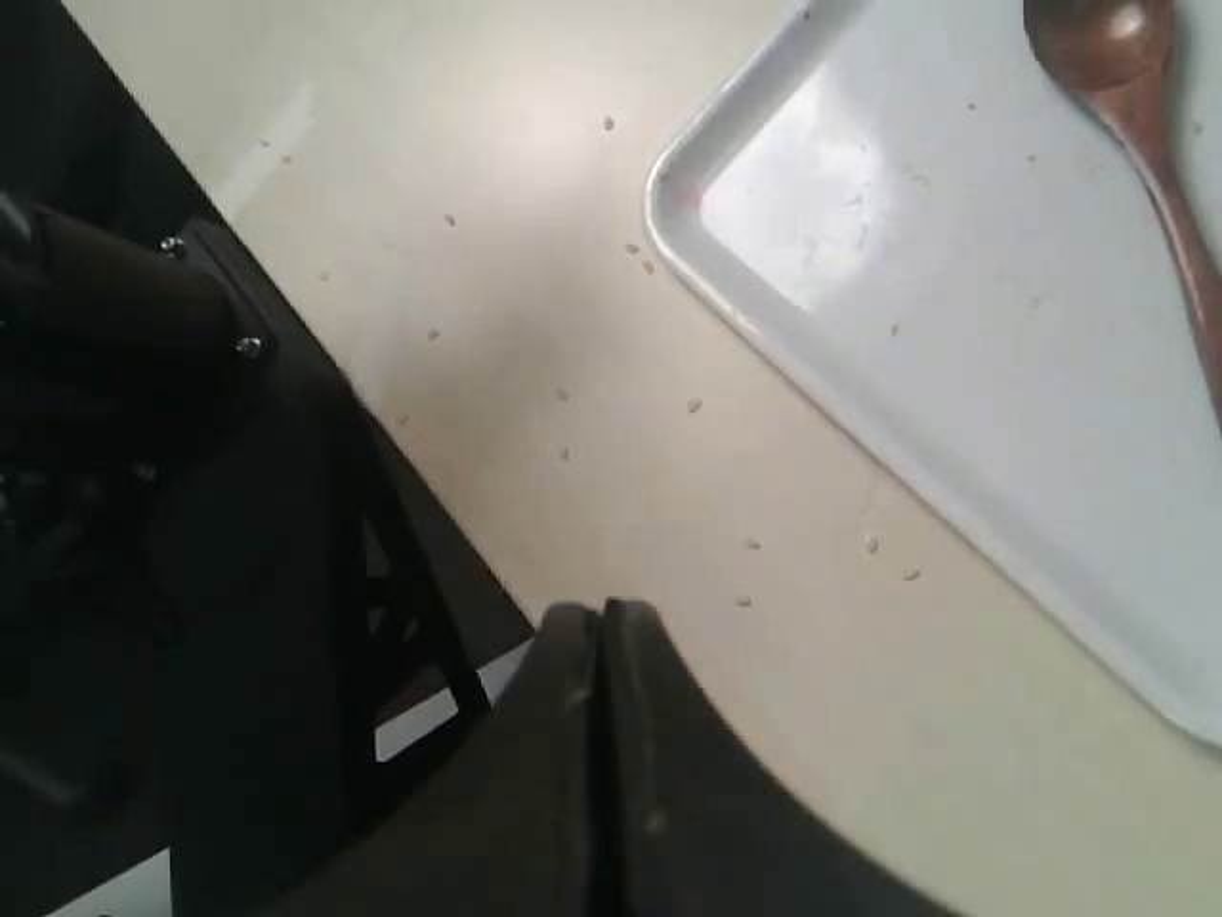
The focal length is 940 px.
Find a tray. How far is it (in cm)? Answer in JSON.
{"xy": [892, 205], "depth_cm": 31.4}
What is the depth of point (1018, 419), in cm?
28.3
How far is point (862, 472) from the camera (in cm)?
29.9
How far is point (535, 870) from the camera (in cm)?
6.4
